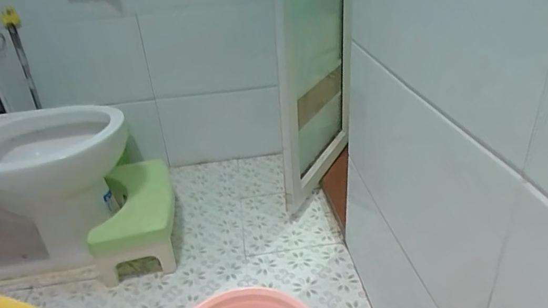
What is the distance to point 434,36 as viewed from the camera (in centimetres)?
102.7

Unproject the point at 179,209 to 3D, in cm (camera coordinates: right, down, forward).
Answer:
(-33.8, 19.8, 148.2)

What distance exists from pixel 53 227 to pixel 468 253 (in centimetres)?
115.2

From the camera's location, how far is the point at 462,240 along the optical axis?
967 millimetres

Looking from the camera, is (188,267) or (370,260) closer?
(370,260)

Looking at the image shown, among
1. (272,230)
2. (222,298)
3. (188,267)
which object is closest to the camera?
(222,298)

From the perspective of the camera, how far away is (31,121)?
1.344 metres

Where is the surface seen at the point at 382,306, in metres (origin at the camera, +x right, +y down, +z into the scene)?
(0.263, 0.371, 1.015)

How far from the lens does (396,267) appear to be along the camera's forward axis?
104.7 cm

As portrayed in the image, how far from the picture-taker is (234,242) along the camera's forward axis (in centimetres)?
129.0

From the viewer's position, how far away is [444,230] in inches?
39.67

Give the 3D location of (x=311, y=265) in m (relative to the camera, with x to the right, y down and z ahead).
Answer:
(0.104, 0.313, 1.171)

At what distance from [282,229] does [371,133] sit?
44.2 cm

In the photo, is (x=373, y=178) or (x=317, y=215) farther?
(x=317, y=215)

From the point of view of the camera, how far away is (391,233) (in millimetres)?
1096

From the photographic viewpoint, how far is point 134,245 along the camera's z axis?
3.743 ft

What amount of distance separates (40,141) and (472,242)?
1316mm

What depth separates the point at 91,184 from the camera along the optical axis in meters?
1.240

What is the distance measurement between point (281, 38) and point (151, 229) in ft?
2.058

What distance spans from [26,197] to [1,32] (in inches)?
34.32

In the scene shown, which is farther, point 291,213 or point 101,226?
point 291,213

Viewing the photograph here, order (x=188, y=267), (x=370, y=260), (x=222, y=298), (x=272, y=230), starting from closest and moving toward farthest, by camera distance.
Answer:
1. (x=222, y=298)
2. (x=370, y=260)
3. (x=188, y=267)
4. (x=272, y=230)

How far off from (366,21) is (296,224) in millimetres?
660
